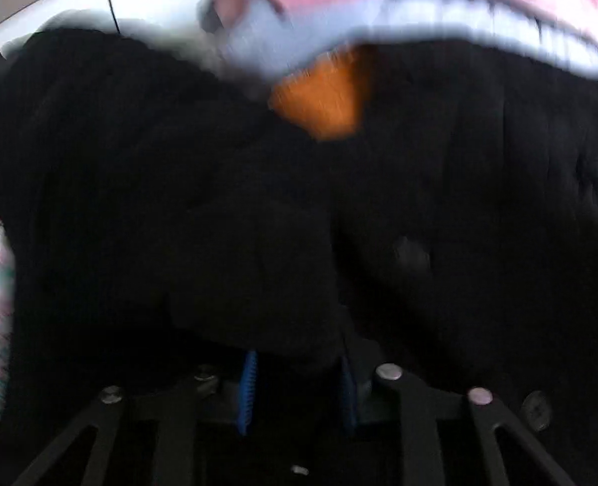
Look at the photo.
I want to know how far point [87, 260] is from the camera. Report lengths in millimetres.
Roughly 124 mm
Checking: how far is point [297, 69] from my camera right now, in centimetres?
Roughly 29.6 cm
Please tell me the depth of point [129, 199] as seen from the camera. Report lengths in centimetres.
Roughly 13.9 cm
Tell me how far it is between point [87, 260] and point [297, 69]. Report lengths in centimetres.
Roughly 28.0 cm
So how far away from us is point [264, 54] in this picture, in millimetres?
Roughly 280 mm
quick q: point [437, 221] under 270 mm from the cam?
Yes
